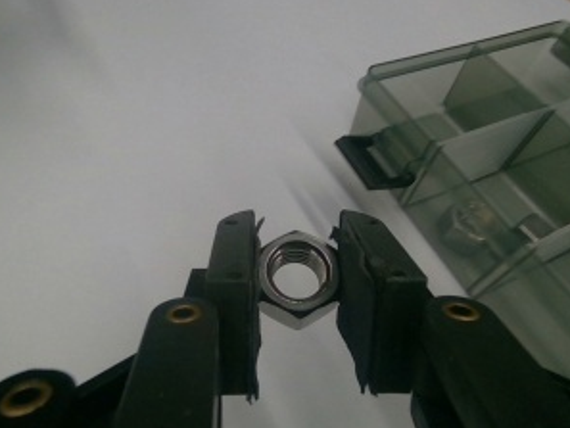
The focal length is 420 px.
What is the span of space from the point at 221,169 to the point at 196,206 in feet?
0.079

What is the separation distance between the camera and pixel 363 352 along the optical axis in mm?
78

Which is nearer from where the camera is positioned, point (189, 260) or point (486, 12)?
point (189, 260)

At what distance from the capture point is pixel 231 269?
0.075 m

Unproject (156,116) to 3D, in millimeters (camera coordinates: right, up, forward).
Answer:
(-66, 50, 211)

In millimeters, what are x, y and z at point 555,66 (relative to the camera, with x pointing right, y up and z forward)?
(150, 82, 240)

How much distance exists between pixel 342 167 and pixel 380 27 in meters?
0.133

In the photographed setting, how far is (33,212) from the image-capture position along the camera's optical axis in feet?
0.559

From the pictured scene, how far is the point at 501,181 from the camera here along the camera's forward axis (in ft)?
0.692

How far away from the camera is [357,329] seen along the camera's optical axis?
0.267ft

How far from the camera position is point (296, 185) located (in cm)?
19.6

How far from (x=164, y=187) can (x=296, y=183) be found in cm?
6.1

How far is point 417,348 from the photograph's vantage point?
7.3cm

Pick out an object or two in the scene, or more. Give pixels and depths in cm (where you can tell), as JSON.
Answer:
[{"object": "steel hex nut", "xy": [298, 273]}, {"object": "black latch", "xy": [371, 166], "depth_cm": 16.9}]

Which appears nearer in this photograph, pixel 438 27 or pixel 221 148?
pixel 221 148

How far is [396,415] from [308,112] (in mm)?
151

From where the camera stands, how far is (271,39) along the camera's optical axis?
0.262m

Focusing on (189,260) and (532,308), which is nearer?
(532,308)
